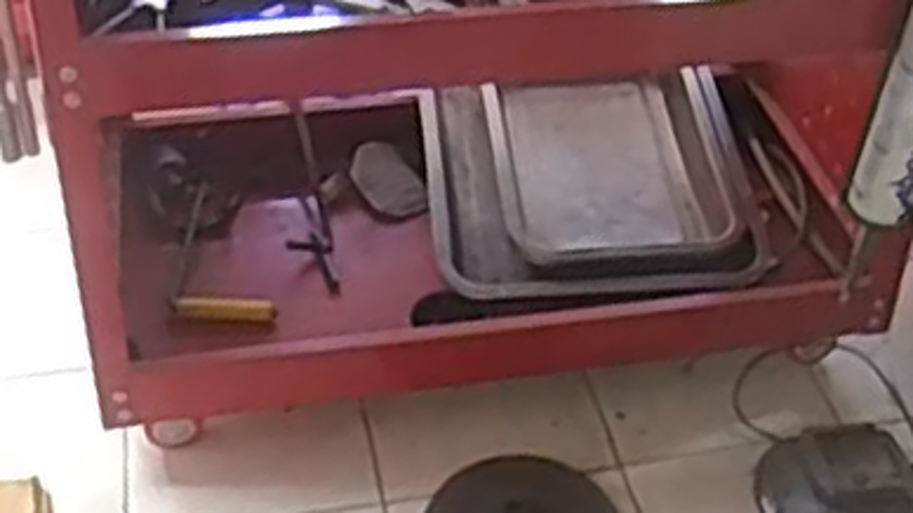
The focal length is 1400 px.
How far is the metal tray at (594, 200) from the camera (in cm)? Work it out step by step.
Edges: (429, 203), (747, 177)
Real span ≈ 29.6 cm
Span in pixels = √((747 − 429)² + (203 − 177)²) = 319 px
Distance from the camera = focal length × real span ÷ span in pixels = 1400 × 29.6 ÷ 319 = 129.9 cm
